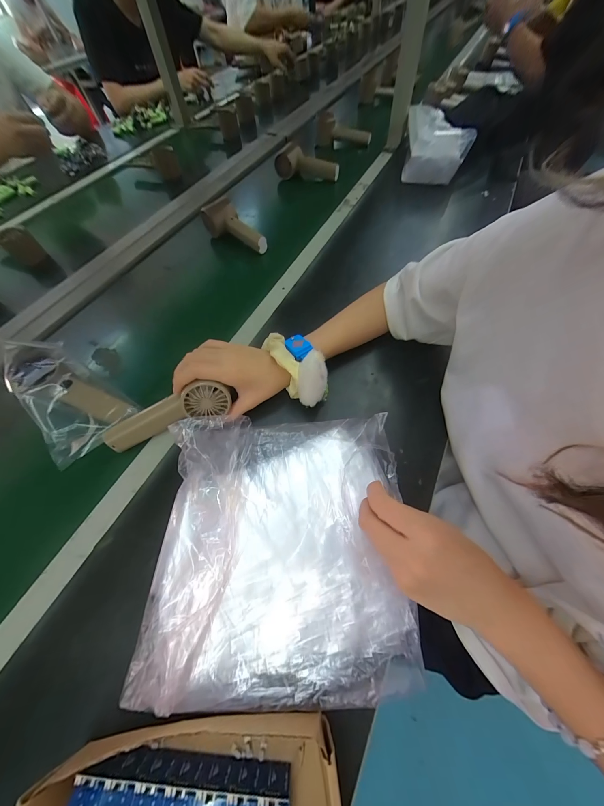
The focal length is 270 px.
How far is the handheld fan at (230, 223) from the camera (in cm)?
52.8
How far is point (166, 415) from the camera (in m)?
0.304
